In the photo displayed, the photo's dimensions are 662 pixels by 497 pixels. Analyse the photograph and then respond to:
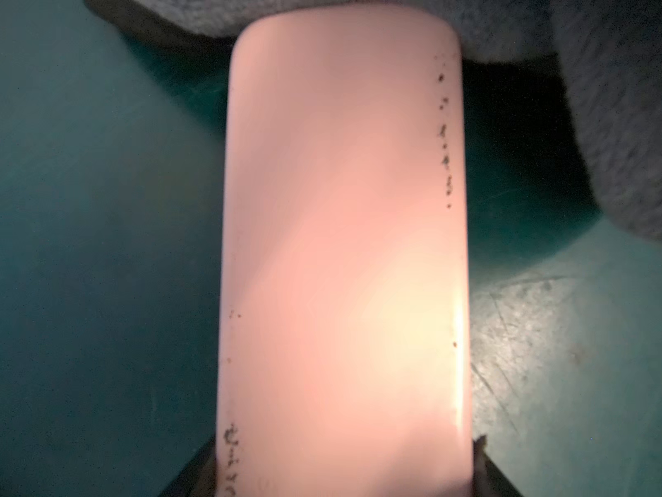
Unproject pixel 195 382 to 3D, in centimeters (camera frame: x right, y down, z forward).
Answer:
(-5.2, 4.9, 10.9)

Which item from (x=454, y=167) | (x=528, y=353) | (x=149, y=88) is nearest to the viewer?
(x=454, y=167)

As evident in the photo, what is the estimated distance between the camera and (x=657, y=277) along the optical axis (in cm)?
9.5

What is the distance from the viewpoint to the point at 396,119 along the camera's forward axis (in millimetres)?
78

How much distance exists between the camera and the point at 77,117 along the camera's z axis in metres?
0.122

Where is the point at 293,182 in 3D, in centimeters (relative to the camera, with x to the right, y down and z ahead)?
(-1.1, -1.7, 8.0)

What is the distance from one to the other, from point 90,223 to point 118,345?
0.158 ft

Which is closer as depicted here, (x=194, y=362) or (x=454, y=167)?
(x=454, y=167)

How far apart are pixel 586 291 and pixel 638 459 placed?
0.183 ft

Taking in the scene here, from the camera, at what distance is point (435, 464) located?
0.232 ft

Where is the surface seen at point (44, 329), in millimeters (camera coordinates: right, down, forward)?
(-115, 30, 115)

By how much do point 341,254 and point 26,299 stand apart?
0.132 meters

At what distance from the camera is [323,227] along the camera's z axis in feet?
0.256

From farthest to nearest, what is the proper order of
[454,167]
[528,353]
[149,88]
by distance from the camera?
[149,88], [528,353], [454,167]

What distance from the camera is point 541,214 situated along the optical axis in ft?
0.335

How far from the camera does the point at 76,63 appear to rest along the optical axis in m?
0.124

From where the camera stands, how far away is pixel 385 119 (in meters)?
0.078

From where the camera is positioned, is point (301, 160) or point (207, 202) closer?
point (301, 160)

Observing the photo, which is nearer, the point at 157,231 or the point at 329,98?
the point at 329,98

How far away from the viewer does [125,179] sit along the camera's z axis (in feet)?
0.390

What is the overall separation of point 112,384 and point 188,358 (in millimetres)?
32

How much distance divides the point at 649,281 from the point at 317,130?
0.127m

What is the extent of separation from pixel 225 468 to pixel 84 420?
0.080 metres
